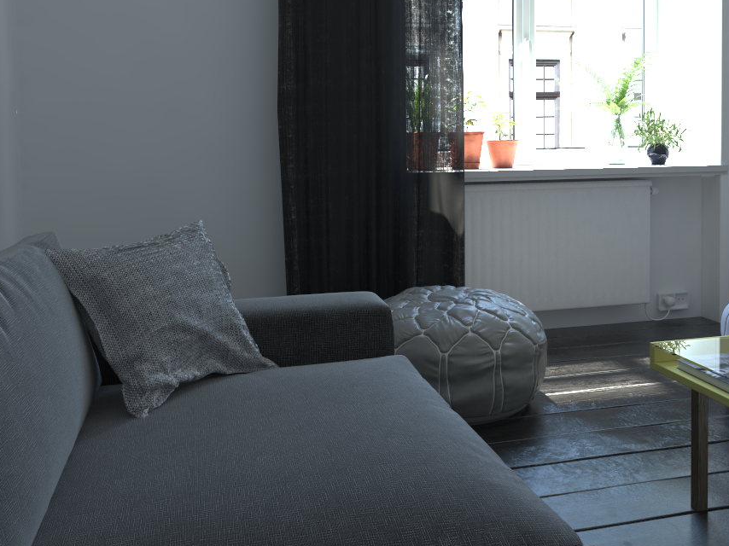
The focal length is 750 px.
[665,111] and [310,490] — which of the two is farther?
[665,111]

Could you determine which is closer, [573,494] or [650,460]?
[573,494]

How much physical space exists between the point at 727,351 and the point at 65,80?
22.3 feet

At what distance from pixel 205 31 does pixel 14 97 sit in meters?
0.76

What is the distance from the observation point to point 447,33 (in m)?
3.03

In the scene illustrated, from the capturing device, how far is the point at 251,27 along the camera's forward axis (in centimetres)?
299

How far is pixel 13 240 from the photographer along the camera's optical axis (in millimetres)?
2836

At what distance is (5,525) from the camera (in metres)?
0.98

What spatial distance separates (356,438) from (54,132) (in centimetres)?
213

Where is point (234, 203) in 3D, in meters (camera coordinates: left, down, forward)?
(0.54, -0.29, 3.10)

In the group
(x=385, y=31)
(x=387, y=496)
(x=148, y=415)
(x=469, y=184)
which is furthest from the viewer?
(x=469, y=184)

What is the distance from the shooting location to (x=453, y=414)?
1.55 m

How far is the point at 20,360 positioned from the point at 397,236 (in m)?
2.12

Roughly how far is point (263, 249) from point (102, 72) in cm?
95

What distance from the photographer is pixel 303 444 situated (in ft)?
4.39

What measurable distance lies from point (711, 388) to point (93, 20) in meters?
2.50

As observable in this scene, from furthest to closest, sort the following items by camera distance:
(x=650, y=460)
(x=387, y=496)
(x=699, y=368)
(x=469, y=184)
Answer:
(x=469, y=184) > (x=650, y=460) > (x=699, y=368) > (x=387, y=496)

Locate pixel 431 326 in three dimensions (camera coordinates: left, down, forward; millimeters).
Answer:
(-213, 166, 2424)

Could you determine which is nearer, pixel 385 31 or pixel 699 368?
pixel 699 368

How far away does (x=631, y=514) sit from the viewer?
6.19 ft

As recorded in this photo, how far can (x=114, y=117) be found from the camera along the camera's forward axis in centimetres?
295

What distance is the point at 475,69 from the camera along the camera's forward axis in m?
3.73

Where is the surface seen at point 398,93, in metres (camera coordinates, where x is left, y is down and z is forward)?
(-0.14, -0.74, 3.03)
